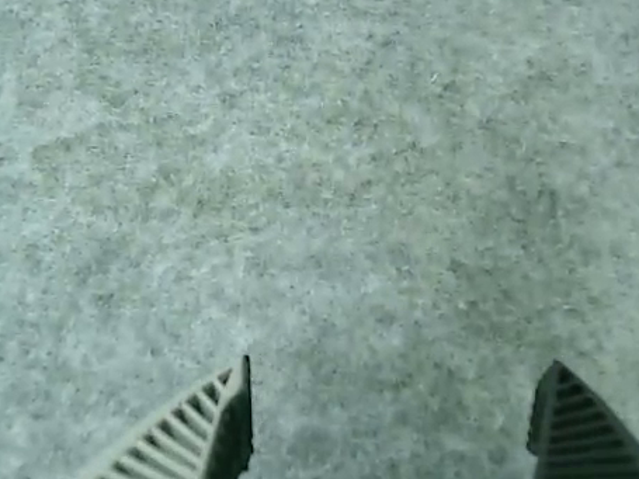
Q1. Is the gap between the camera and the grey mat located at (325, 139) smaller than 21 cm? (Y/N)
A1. Y.

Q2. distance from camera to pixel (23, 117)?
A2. Pixel (23, 117) sits about 15.7 cm away.

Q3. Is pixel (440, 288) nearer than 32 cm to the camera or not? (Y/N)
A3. Y.

